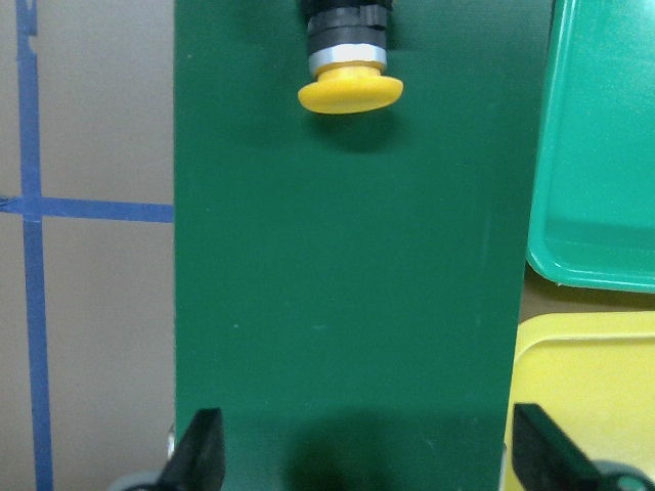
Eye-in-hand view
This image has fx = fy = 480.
distance from fingertips to the yellow button in millimetres? Number only.
112
